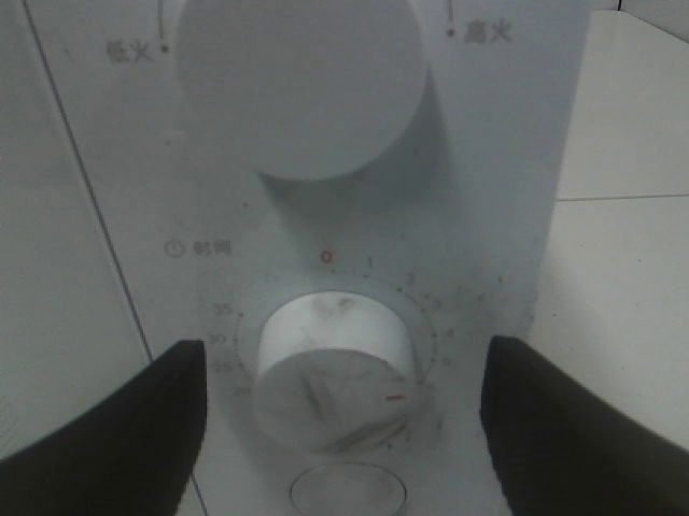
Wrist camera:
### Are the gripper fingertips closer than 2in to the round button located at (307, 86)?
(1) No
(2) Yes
1

